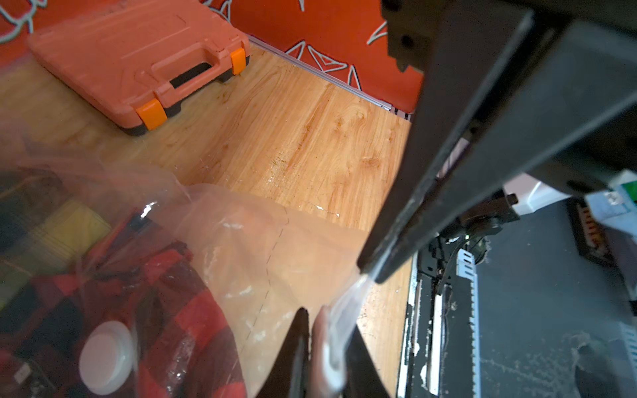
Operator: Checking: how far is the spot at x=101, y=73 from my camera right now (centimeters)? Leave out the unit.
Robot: 32.0
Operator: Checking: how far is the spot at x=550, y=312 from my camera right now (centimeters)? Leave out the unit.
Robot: 41.7
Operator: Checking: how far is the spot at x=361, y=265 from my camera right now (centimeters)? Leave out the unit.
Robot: 9.1
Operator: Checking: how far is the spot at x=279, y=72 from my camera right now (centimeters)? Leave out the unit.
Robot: 49.7
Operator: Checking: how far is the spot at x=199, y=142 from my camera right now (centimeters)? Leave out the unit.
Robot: 37.7
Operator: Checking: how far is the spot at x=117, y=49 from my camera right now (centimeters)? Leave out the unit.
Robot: 33.9
